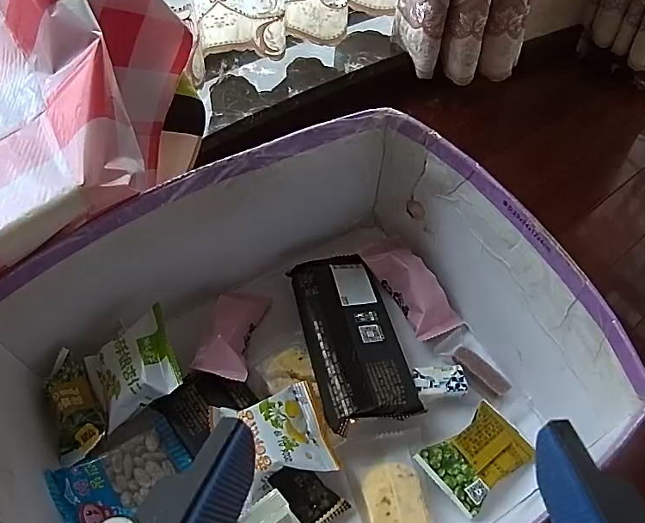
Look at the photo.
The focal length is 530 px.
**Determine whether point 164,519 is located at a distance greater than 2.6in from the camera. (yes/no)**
yes

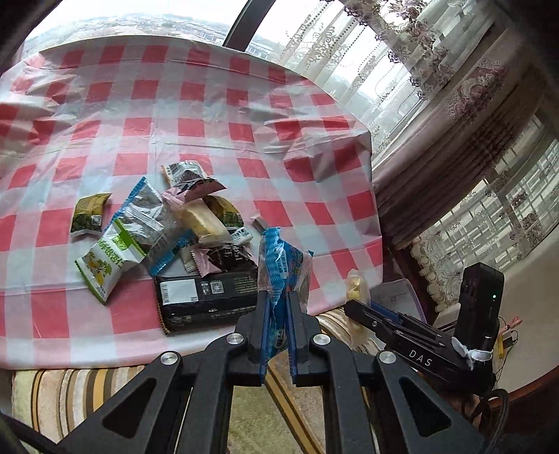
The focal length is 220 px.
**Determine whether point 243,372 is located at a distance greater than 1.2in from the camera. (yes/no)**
yes

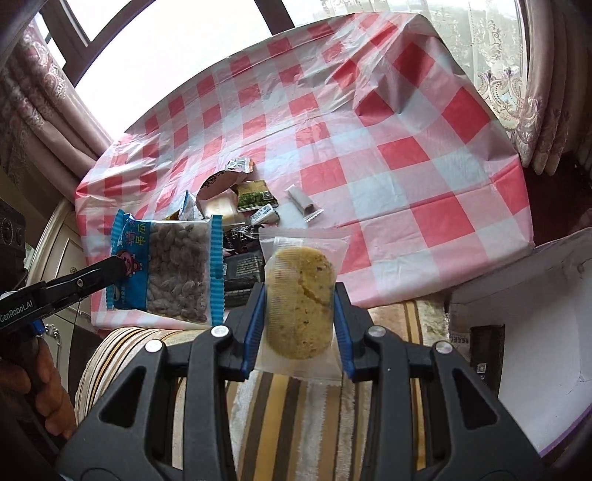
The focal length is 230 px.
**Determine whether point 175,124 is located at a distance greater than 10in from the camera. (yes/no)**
yes

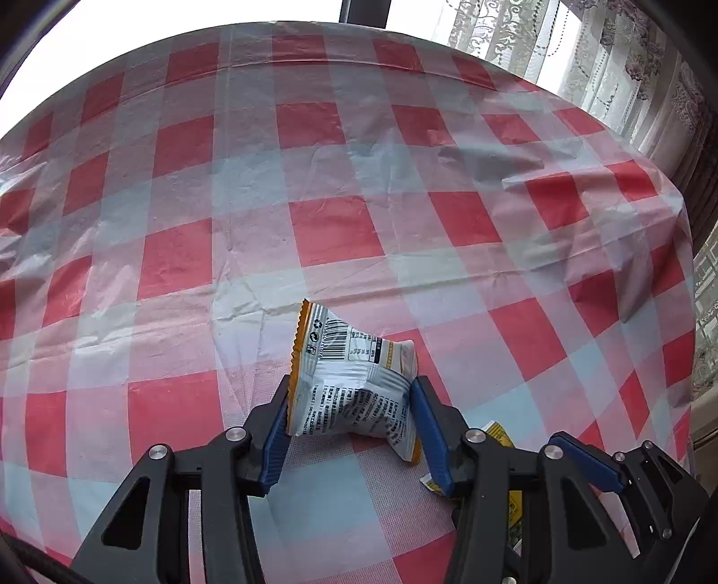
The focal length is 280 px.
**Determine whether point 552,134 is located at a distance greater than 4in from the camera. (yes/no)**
yes

